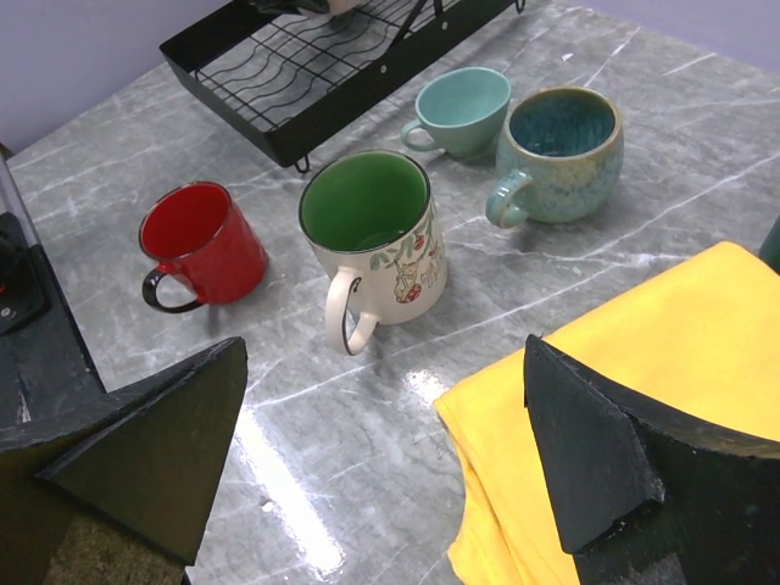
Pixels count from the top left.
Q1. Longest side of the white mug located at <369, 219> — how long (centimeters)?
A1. 14.3 cm.

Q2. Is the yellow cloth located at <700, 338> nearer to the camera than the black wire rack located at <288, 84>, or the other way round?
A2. The yellow cloth.

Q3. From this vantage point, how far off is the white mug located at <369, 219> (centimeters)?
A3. 44.1 cm.

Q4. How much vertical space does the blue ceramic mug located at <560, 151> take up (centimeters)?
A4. 8.6 cm.

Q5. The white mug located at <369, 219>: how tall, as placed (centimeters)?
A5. 10.9 cm.

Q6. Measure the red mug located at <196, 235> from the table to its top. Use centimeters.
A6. 8.6 cm.

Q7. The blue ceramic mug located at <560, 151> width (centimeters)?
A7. 10.1 cm.

